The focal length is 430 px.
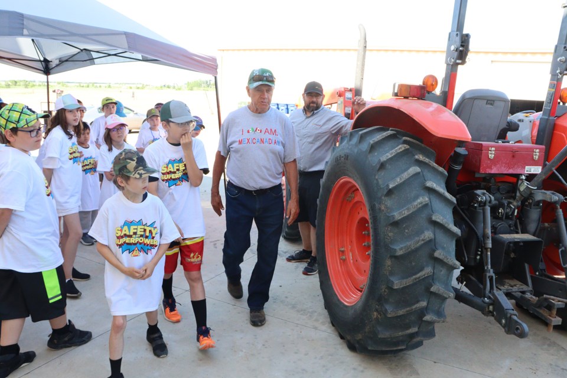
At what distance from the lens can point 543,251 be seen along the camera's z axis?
340 centimetres

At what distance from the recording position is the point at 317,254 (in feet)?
11.0

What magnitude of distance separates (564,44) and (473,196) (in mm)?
1219

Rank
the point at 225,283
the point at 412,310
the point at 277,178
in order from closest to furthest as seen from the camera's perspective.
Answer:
the point at 412,310 < the point at 277,178 < the point at 225,283

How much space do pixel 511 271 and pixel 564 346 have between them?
0.77 meters

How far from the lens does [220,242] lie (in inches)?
206

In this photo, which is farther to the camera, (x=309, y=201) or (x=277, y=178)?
(x=309, y=201)

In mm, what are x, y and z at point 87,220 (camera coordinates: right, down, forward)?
(-2201, 355, 4859)

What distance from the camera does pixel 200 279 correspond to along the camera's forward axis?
118 inches

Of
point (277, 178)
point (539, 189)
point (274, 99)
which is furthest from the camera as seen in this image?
point (274, 99)

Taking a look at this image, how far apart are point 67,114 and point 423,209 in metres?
3.15

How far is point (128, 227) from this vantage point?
251cm

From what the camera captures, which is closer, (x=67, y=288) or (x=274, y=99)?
(x=67, y=288)

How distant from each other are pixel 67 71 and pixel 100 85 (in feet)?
183

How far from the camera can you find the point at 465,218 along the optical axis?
2.79 m

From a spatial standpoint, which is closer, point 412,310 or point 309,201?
point 412,310

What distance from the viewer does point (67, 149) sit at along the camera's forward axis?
3785 millimetres

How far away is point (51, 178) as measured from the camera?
12.2 feet

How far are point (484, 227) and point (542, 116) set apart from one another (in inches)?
42.3

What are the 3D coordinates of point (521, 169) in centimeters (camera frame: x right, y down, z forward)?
(152, -13, 276)

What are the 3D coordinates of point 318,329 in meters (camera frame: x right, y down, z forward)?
(0.26, 1.06, 3.25)

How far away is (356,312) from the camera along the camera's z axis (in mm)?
2662

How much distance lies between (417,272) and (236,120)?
5.64 feet
